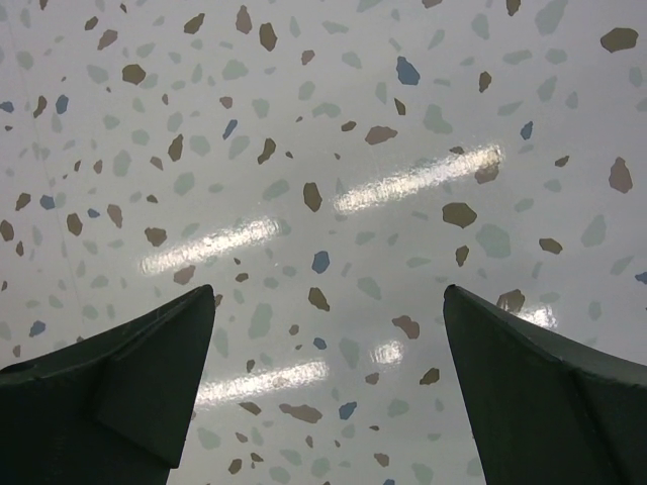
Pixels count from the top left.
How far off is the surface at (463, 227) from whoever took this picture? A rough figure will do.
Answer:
approx. 10 in
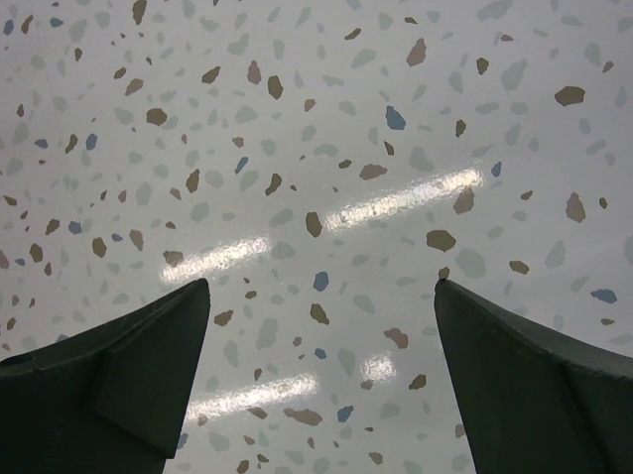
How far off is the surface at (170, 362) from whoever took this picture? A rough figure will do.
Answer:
approx. 4 in
